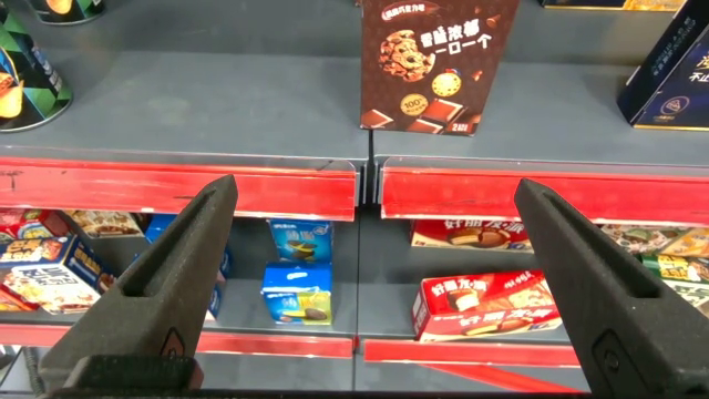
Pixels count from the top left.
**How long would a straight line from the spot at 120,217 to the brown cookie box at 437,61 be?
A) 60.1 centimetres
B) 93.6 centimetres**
A

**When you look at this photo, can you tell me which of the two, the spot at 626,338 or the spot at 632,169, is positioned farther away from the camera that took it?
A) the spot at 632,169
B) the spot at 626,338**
A

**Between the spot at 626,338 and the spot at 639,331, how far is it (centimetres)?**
0.4 centimetres.

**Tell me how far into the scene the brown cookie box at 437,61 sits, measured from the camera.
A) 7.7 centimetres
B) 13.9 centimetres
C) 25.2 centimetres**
C

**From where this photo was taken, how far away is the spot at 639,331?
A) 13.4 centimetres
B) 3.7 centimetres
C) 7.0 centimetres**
C

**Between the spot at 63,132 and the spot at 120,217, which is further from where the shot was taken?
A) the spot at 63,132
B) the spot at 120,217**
B

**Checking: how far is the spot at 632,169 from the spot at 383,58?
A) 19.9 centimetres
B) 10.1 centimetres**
A

